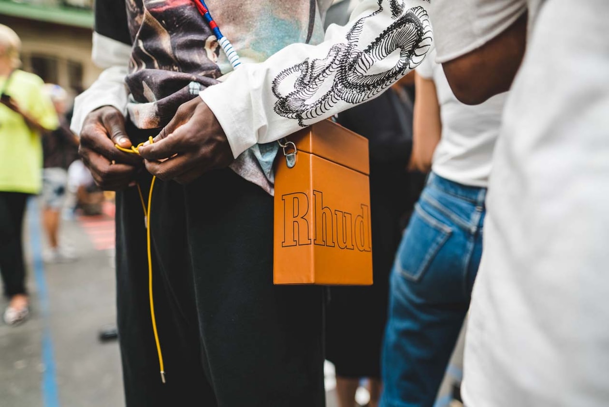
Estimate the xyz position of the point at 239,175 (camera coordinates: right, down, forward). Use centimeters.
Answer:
(-12, -5, 72)

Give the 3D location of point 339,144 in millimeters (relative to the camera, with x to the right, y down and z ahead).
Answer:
(66, -110, 760)

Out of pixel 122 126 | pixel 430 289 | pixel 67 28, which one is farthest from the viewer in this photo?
pixel 67 28

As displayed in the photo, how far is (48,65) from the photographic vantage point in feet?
39.3

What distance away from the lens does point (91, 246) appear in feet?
16.6

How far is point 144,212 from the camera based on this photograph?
902 mm

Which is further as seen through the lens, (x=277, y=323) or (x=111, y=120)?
(x=111, y=120)

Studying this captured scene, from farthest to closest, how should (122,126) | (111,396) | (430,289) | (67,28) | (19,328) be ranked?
(67,28), (19,328), (111,396), (430,289), (122,126)

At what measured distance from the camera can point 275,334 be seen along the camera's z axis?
2.37 feet

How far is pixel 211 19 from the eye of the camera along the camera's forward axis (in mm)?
725

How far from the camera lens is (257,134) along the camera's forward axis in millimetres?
692

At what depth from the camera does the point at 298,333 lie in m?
0.75

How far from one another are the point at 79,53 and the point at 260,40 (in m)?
14.0

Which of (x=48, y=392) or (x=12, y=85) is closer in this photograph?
(x=48, y=392)

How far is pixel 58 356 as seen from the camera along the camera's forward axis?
2.44 meters

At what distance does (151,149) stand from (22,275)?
2952 mm

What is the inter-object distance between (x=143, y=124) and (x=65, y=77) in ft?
45.1

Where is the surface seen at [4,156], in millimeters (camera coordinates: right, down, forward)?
(-2041, -322, 2756)

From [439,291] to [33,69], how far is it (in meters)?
13.7

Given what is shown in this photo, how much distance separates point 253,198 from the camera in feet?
2.36

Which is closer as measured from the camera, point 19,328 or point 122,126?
point 122,126

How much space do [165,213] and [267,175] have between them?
228 mm

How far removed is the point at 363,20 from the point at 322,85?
13cm
